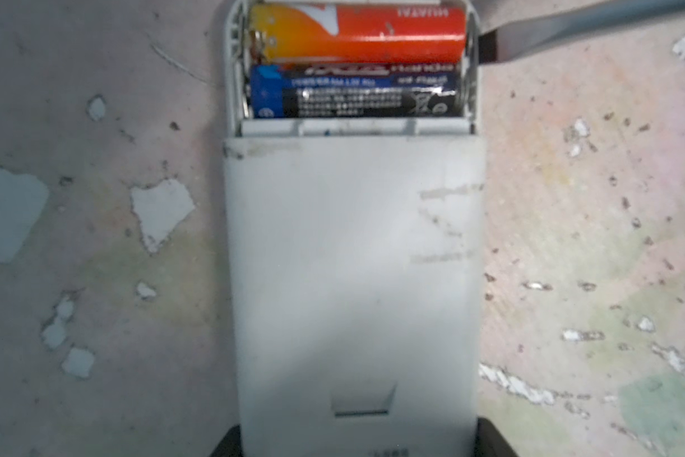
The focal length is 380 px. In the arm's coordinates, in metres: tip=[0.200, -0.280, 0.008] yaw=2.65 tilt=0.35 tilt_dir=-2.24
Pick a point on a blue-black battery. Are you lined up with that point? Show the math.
Blue-black battery: at (352, 93)
Where the gripper would land: (353, 438)
Error right in the picture ≈ -0.001 m
Error up in the picture ≈ 0.076 m
Picture right, in the arm's axes = (cos(yaw), sin(yaw)) = (cos(2.65), sin(2.65)) = (-0.882, 0.472)
Picture up, in the arm's axes = (-sin(yaw), cos(yaw)) = (-0.472, -0.882)
Move = error right · picture right + error up · picture up = -0.001 · (-0.882, 0.472) + 0.076 · (-0.472, -0.882) = (-0.035, -0.068) m
New position = tip + move = (0.200, -0.280) + (-0.035, -0.068) = (0.165, -0.348) m
Length of the move = √((-0.035)² + (-0.068)²) = 0.076 m
Lined up (within 0.02 m)? 0.076 ≥ 0.02, so no
